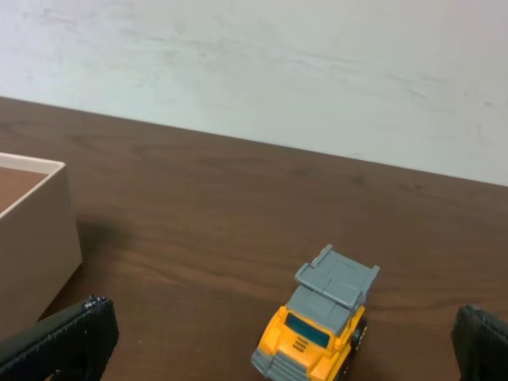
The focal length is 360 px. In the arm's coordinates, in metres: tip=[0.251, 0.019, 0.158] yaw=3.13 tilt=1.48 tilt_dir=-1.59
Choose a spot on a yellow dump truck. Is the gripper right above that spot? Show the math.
Yellow dump truck: at (317, 322)
Where the gripper would land: below the picture
Offset right in the picture ≈ 0.033 m
Offset up in the picture ≈ 0.096 m
Picture right, in the arm's axes = (cos(yaw), sin(yaw)) = (cos(3.13), sin(3.13)) = (-1.000, 0.012)
Picture up, in the arm's axes = (-sin(yaw), cos(yaw)) = (-0.012, -1.000)
Move = offset right · picture right + offset up · picture up = 0.033 · (-1.000, 0.012) + 0.096 · (-0.012, -1.000) = (-0.034, -0.096) m
New position = tip + move = (0.251, 0.019) + (-0.034, -0.096) = (0.217, -0.077) m
Length of the move = √((-0.034)² + (-0.096)²) = 0.102 m
Lined up (within 0.02 m)? 0.102 ≥ 0.02, so no
